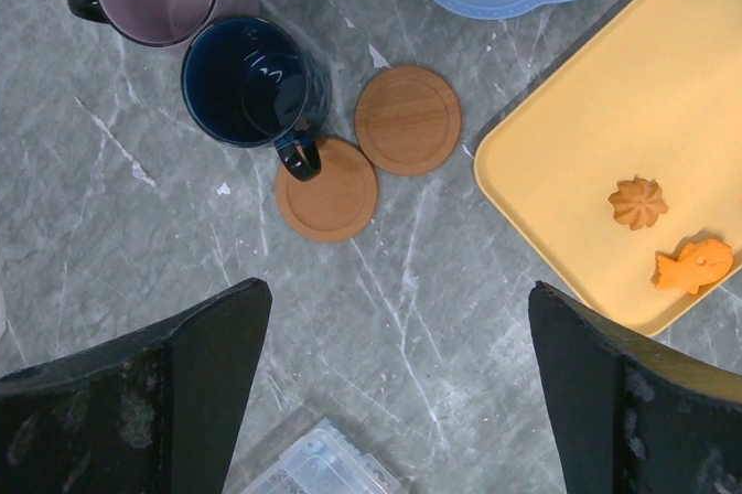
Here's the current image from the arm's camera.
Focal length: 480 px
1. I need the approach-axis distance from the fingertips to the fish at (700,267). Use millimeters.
Approx. 143 millimeters.
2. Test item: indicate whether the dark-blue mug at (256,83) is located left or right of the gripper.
Left.
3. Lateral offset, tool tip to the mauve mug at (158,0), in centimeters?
20.2 centimeters to the left.
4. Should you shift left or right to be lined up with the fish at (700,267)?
Right.
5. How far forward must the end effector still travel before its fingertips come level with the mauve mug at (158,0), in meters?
Approx. 0.297 meters.
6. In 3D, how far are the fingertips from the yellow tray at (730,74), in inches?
Approx. 14.7 inches.
